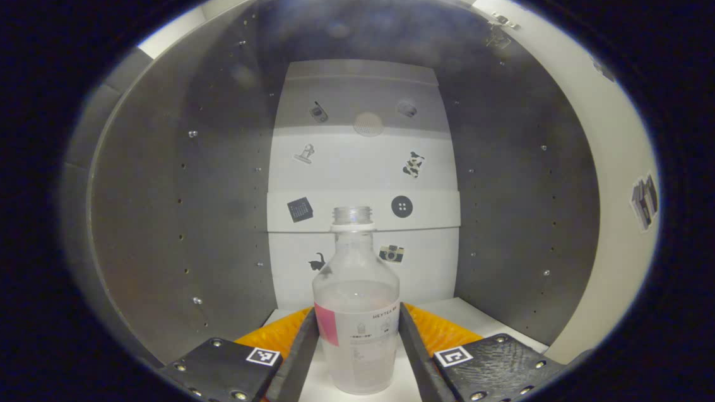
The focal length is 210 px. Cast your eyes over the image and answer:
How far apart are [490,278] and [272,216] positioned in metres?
0.409

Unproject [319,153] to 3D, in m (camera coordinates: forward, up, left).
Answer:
(0.380, 0.107, 0.075)

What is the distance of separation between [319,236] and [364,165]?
0.575 feet

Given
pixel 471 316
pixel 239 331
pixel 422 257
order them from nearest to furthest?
1. pixel 239 331
2. pixel 471 316
3. pixel 422 257

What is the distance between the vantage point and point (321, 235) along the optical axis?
353mm

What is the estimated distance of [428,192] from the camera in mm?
382

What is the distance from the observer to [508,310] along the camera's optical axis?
0.201m

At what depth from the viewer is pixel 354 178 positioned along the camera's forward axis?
1.236 ft

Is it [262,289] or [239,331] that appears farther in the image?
[262,289]

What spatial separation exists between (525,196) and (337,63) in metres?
0.518

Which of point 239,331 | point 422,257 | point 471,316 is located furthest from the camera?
point 422,257

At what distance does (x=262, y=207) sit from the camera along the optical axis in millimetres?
334

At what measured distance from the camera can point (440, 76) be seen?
0.378 meters

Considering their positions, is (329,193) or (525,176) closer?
(525,176)

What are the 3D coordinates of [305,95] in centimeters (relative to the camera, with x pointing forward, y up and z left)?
(39.1, 27.3, 11.8)

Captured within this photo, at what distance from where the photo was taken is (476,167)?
1.040 ft

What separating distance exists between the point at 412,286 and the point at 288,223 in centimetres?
27.4

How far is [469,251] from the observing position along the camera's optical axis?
0.333 metres

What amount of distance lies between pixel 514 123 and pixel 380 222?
303 mm

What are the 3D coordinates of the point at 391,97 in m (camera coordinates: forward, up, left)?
(0.408, 0.274, -0.078)

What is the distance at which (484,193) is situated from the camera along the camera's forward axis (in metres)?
0.300

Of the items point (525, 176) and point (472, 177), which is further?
point (472, 177)

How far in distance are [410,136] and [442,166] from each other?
10.0cm
